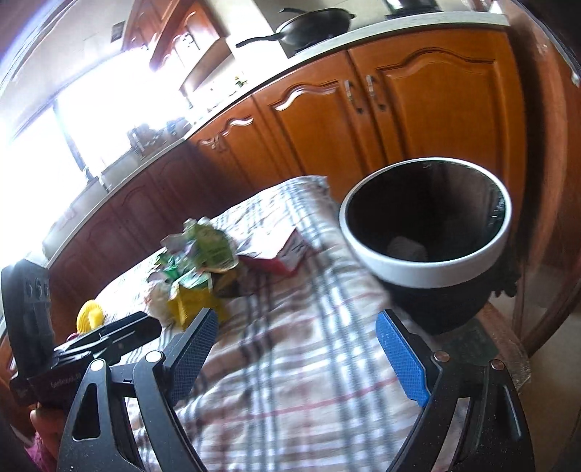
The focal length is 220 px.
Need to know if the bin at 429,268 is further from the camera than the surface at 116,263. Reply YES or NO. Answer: NO
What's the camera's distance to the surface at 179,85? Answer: Maybe 132.3cm.
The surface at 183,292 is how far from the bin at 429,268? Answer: Around 23.5cm, point to point.
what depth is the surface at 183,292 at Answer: Close to 21.7cm.
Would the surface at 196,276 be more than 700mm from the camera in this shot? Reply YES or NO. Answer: NO
